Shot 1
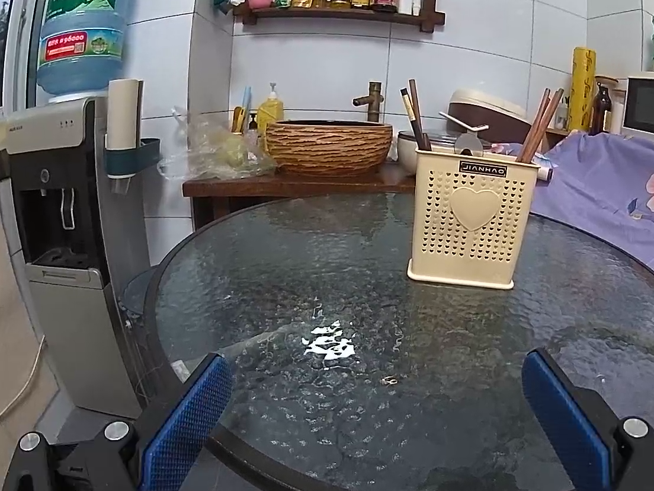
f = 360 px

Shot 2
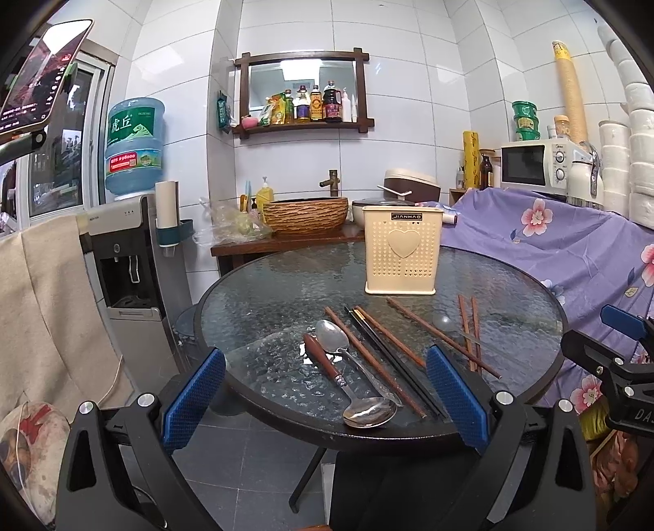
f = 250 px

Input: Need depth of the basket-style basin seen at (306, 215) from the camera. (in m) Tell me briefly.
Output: Approximately 0.969 m.
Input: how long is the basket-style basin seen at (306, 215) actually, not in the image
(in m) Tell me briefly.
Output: That's around 0.365 m.
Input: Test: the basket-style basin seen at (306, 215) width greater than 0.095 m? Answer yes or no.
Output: Yes.
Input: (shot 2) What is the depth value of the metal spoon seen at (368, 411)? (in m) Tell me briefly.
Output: Its depth is about 0.189 m.
